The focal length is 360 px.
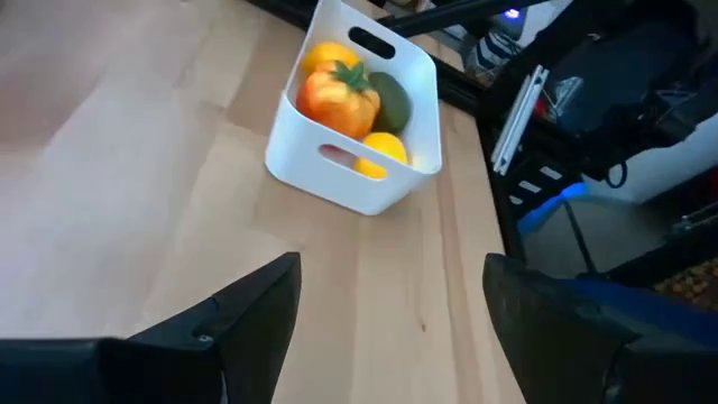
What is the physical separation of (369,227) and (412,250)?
0.049m

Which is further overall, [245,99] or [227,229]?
[245,99]

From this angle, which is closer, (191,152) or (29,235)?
(29,235)

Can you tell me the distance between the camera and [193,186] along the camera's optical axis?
277 millimetres

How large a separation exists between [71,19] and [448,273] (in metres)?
0.402

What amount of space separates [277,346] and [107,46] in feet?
1.126

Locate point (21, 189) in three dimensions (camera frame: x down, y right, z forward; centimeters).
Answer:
(-1.1, -21.0, 22.2)

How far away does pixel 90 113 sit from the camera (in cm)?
26.8

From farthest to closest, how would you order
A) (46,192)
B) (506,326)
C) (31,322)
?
(46,192)
(31,322)
(506,326)

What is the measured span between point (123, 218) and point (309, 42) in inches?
9.41

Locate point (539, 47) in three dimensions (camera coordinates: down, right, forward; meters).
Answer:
(-0.210, 0.234, 0.476)

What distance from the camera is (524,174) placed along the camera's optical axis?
24.97 inches

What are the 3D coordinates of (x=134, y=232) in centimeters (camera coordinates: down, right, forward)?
(1.8, -15.2, 24.0)

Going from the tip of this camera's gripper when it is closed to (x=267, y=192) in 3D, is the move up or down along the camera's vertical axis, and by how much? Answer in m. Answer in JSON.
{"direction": "up", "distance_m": 0.031}

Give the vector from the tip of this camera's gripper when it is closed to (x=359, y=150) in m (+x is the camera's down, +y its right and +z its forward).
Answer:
(-0.061, -0.012, 0.165)

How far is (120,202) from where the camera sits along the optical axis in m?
0.245

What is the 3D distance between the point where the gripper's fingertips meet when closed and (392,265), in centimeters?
22.3

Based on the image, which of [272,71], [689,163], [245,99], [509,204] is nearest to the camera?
[245,99]

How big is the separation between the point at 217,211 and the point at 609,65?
1001 mm

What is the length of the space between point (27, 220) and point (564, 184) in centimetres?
71.6

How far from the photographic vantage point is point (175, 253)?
245 millimetres

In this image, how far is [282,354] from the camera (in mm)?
86

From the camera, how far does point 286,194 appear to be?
1.033 feet

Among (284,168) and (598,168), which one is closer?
(284,168)

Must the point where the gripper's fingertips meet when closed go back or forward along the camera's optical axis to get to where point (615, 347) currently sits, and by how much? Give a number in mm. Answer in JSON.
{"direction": "back", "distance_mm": 53}

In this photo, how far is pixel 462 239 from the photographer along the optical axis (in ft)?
1.298

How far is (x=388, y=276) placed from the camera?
0.321 metres
